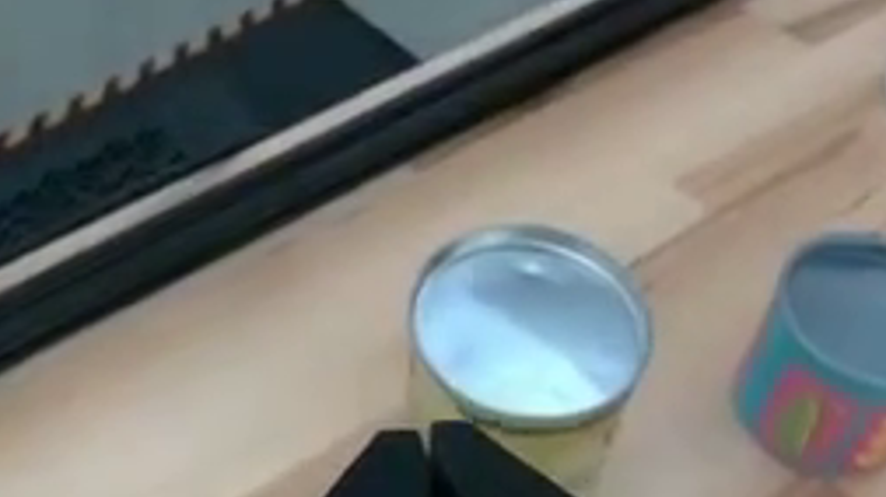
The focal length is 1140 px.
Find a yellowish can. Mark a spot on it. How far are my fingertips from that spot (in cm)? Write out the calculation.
Where the fingertips would meet: pixel (421, 476), depth ≈ 11.0 cm
Yellowish can: pixel (534, 330), depth ≈ 31.6 cm
Forward = object depth − fingertip depth = 31.6 − 11.0 = 20.6 cm
Right of the fingertips ≈ 5.1 cm
Down from the fingertips ≈ -0.4 cm
Distance = √(forward² + right² + down²) = √(20.6² + 5.1² + (-0.4)²) = 21.2 cm
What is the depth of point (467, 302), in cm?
32.0
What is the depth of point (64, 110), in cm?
175.7
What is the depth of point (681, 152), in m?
0.49
